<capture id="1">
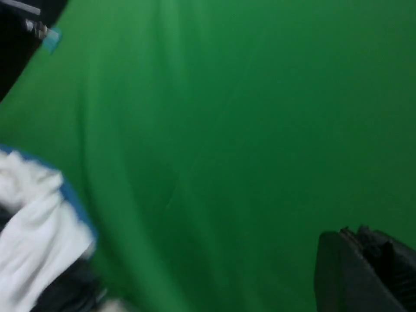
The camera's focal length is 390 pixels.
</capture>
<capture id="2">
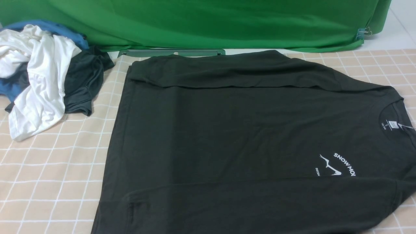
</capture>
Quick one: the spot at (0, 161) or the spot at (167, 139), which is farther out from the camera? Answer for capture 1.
spot at (167, 139)
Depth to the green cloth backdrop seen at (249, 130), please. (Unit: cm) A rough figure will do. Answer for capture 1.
66
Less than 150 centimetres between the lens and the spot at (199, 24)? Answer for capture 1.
Yes
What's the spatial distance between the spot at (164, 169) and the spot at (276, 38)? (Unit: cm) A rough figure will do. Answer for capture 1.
29
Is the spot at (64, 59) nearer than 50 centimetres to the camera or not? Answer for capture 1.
No
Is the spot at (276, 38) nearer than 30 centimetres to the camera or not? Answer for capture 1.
No
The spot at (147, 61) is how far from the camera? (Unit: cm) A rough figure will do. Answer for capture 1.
67
